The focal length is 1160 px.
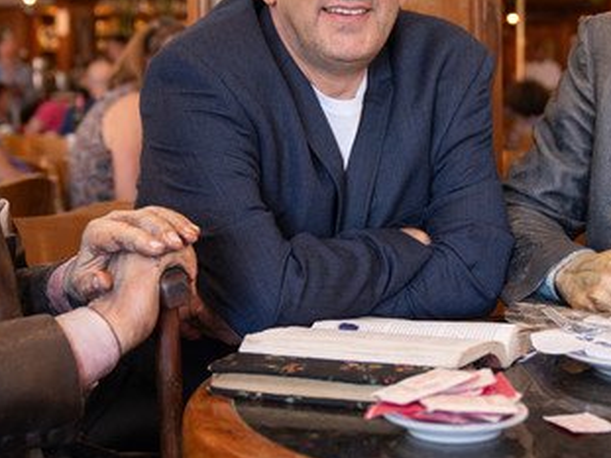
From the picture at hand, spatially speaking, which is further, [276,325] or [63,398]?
[276,325]

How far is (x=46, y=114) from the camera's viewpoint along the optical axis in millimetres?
8950

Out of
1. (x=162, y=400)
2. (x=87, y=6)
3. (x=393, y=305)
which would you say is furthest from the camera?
(x=87, y=6)

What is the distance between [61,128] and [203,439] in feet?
25.7

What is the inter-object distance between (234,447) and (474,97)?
3.64 feet

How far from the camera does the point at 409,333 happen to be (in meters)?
1.53

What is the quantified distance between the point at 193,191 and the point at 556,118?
0.72 metres

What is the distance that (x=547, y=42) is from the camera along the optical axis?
18.9 m

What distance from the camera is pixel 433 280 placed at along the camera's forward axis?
1.85m

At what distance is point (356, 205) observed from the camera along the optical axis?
2023mm

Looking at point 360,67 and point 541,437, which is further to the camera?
point 360,67

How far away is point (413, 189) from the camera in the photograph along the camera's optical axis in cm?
206

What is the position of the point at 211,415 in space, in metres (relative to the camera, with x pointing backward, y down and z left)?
(-1.29, 0.21, 0.10)

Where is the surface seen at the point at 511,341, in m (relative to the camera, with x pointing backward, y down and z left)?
(-1.52, 0.15, -0.27)

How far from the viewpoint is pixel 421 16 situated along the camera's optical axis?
7.26 ft

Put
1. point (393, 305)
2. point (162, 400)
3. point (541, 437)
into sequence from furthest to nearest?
point (393, 305) → point (162, 400) → point (541, 437)

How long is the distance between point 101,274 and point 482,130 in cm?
83

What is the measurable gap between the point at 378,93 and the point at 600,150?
42cm

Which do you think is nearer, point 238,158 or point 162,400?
point 162,400

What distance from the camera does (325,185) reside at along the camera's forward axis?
6.55ft

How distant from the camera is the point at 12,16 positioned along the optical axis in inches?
627

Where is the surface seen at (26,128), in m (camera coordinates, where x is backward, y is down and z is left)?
(-9.47, -0.82, 2.26)

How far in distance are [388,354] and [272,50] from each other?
33.5 inches
